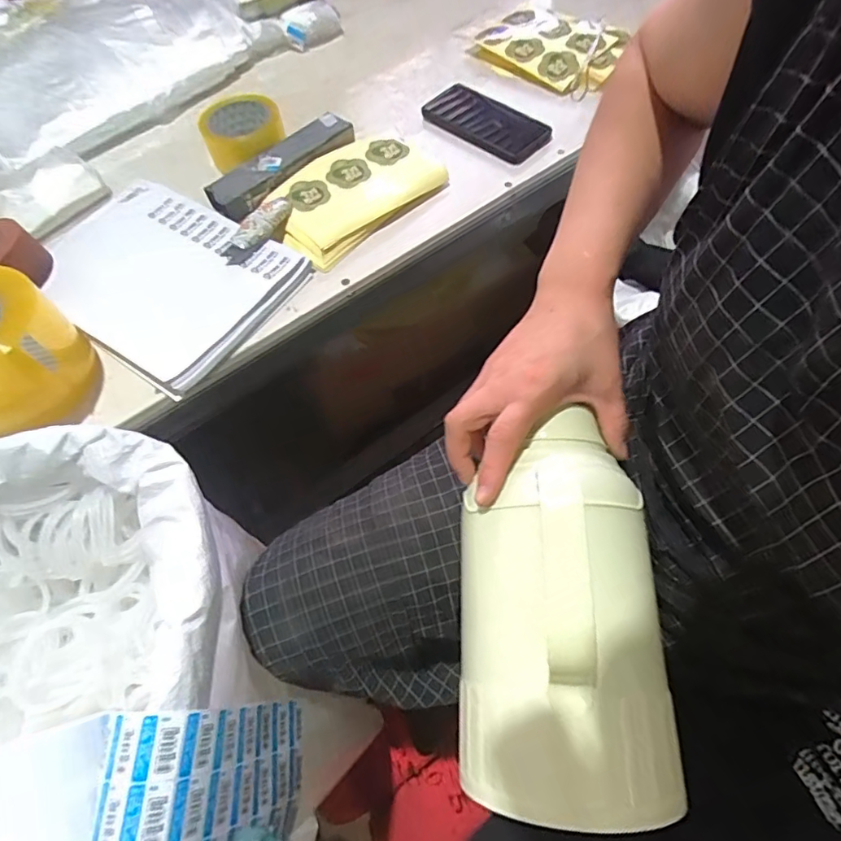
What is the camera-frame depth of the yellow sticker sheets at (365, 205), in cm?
63.4
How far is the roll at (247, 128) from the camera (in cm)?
69.4
